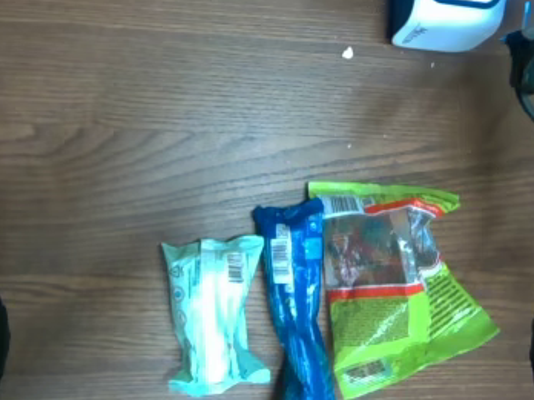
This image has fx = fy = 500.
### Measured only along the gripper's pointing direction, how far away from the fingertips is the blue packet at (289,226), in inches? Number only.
11.0

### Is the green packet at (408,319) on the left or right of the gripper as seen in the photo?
right

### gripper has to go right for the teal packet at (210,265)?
Nope

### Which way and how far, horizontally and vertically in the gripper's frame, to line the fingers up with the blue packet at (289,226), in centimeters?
right: 2.2, down: 17.7

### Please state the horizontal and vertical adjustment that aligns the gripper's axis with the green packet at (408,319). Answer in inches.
right: 4.8, down: 9.6

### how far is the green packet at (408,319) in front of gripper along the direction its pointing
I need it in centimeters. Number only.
24.1

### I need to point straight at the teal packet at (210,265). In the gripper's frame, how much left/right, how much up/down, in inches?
left: 1.6, down: 7.5

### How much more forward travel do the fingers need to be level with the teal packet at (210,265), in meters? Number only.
0.243

